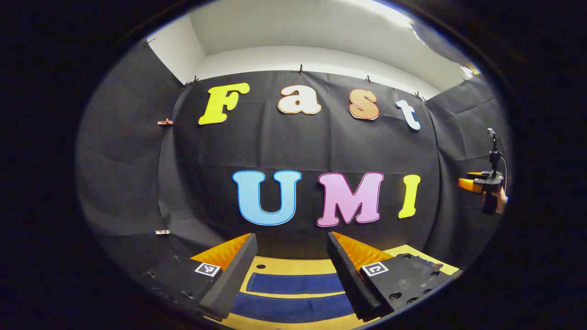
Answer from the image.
**depth of pixel column 302, row 252
I need it in inches. Format: JSON**
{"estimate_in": 26.0}

**Would the worktop at column 293, row 266 be more than 20in from the camera in this shot? Format: JSON**
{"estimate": true}

**Depth to pixel column 263, row 227, please. I need it in inches. Format: JSON**
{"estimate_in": 25.7}

**i need the depth for pixel column 280, row 250
I need it in inches. Format: JSON**
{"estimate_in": 25.9}

**For this image, determine the depth of pixel column 242, row 62. I need it in inches. Format: JSON**
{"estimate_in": 27.7}

**How far would I have to move to get from the worktop at column 293, row 266 to pixel column 302, row 252 in a straight line in inches? Format: JSON**
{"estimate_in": 5.0}

